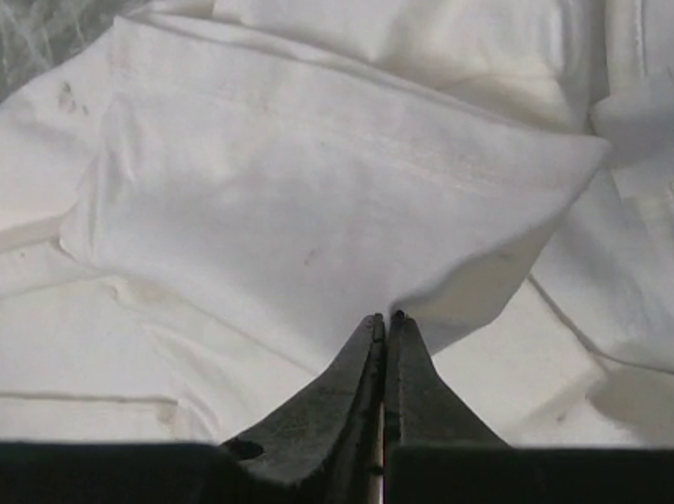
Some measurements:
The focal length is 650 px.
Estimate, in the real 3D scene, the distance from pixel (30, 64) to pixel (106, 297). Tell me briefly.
About 119 mm apart.

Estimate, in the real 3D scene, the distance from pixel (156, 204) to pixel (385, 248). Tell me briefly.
About 94 mm apart.

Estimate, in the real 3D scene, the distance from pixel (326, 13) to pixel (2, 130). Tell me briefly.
About 206 mm apart.

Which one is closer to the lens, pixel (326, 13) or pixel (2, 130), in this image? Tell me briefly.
Closer: pixel (326, 13)

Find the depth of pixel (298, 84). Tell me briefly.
Maybe 193 mm.

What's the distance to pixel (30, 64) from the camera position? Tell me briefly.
Looks like 327 mm.

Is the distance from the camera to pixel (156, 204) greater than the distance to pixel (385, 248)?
Yes

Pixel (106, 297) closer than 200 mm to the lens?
No

